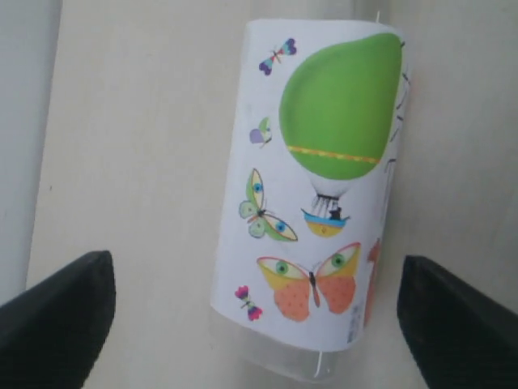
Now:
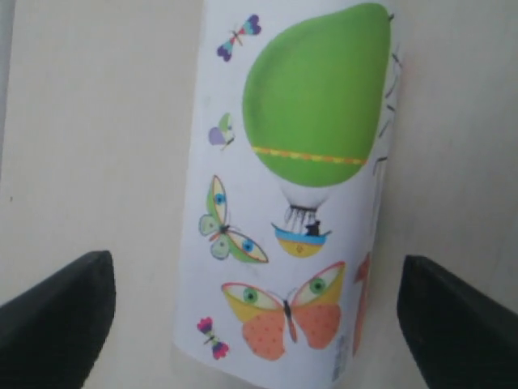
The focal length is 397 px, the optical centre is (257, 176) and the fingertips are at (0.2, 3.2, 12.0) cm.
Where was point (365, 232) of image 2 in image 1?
[377, 219]
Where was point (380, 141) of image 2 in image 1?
[391, 145]
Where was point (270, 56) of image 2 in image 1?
[304, 72]
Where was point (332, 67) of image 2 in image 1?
[354, 83]
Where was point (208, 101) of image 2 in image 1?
[249, 108]
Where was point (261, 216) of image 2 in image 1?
[292, 203]
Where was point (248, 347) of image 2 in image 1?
[279, 310]
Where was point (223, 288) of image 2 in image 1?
[259, 261]
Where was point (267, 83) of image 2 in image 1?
[301, 94]
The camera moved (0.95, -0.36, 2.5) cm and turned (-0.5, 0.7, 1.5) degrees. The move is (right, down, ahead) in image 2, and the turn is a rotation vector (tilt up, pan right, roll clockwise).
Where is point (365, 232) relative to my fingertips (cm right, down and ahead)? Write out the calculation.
Match in image 1: (377, 219)
Lens distortion: small
With the camera's turn undone = (377, 219) rotated by (0.5, -0.7, -1.5) degrees = (373, 212)
Parallax in y = 212 - 232 = -20 px
Pixels from centre = 212 - 176 = 36 px
Depth = (focal length * move down - pixels from centre * move ahead) / parallax = (397 * (-0.36) - 36 * 2.5) / (-20) = (-142.92 - 90) / (-20) = -232.92 / (-20) = 11.6 cm
Right of the camera = (x - centre x) * depth / focal length = (365 - 257) * 11.6 / 397 = 3.2 cm
Down from the camera = (y - centre y) * depth / focal length = (232 - 176) * 11.6 / 397 = 1.6 cm
Offset = (right, down, depth) - fingertips = (3.2, 1.6, 11.6) - (0.2, 3.2, 12.0) = (3.0, -1.6, -0.4) cm
Between the fingers? maybe
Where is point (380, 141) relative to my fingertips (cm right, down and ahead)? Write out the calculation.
Match in image 1: (391, 145)
Lens distortion: small
With the camera's turn undone = (391, 145) rotated by (0.5, -0.7, -1.5) degrees = (385, 138)
Parallax in x = 385 - 380 = 5 px, too small to triangulate
Estimated depth ≈ 11.4 cm
Right of the camera = (x - centre x) * depth / focal length = (380 - 257) * 11.4 / 397 = 3.5 cm
Down from the camera = (y - centre y) * depth / focal length = (141 - 176) * 11.4 / 397 = -1.0 cm
Offset = (right, down, depth) - fingertips = (3.5, -1.0, 11.4) - (0.2, 3.2, 12.0) = (3.3, -4.2, -0.6) cm
Between the fingers? no
